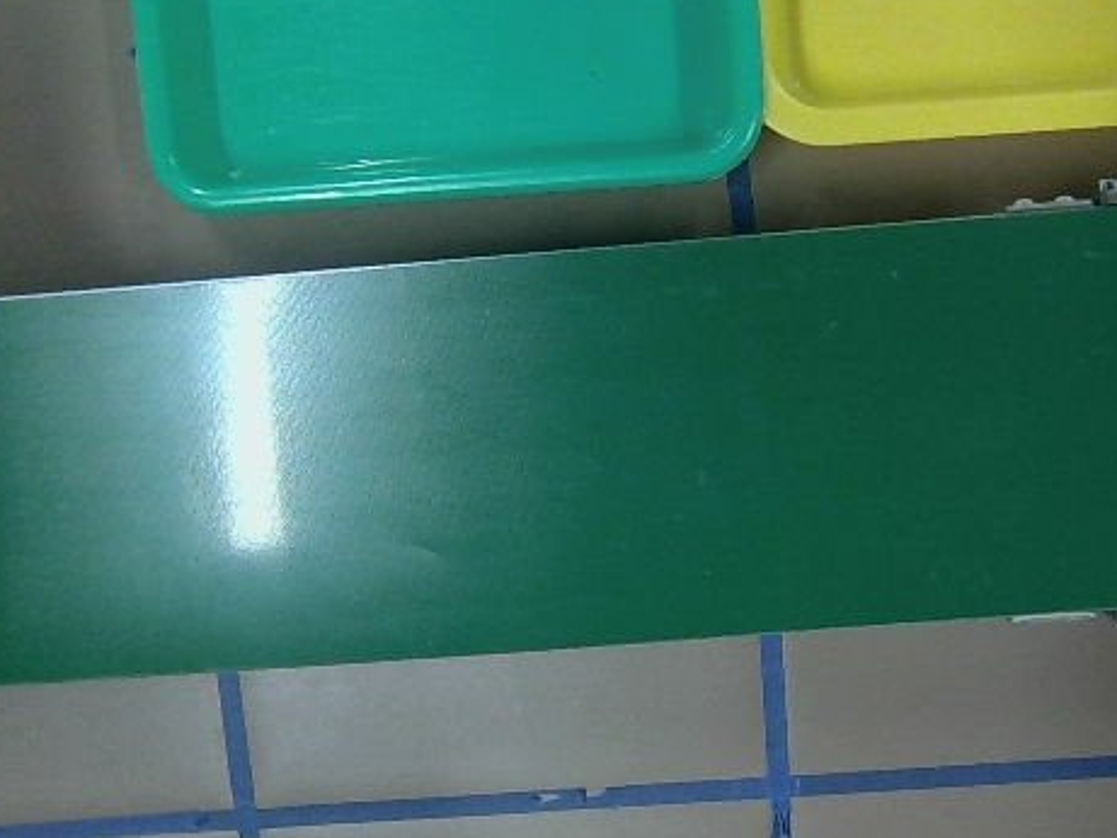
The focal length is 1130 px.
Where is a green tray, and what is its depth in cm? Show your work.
Position in the image: (345, 49)
Endpoints: (139, 52), (759, 52)
Size in pixels = 759 - 139 = 620 px
Real size ≈ 25.1 cm
Distance from the camera = focal length · real size / size in pixels = 1130 · 25.1 / 620 = 45.7 cm
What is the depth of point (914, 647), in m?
0.502
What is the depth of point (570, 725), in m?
0.511
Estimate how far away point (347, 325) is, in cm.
42.2
